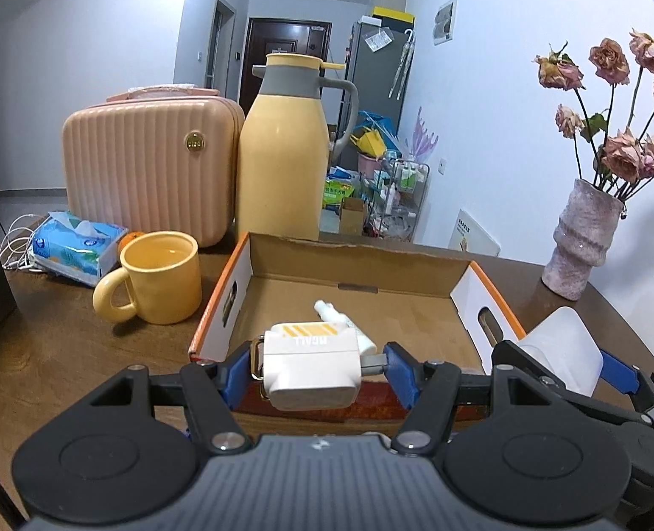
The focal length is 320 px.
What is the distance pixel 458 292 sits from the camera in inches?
17.58

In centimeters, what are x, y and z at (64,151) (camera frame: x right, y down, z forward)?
(-42.3, -18.8, 35.6)

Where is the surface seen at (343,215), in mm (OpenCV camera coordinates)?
(115, -339, 2153)

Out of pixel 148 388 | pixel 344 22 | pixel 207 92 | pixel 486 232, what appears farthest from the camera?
pixel 344 22

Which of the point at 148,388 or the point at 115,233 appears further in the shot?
the point at 115,233

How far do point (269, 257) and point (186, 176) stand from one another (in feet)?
0.560

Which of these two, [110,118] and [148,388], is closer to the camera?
[148,388]

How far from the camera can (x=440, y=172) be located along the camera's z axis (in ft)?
5.897

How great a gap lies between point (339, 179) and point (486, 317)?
2.573m

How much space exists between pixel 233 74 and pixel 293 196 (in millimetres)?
4217

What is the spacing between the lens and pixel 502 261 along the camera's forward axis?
633mm

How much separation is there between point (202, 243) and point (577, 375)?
48.7cm

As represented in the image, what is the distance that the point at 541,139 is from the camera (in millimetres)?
887

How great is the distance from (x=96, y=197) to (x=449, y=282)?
57.7cm

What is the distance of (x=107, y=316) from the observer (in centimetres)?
28.6

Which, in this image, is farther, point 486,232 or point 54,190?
point 54,190

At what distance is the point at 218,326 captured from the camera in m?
0.285

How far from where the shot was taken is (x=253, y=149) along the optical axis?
0.413 m

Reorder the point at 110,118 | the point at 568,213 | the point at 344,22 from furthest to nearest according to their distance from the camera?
1. the point at 344,22
2. the point at 568,213
3. the point at 110,118

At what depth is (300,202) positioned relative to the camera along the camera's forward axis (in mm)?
459

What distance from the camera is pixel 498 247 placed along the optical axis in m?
1.147

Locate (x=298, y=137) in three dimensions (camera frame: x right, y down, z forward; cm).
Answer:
(-3.9, -17.6, 41.0)

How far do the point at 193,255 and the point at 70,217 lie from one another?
24.6cm
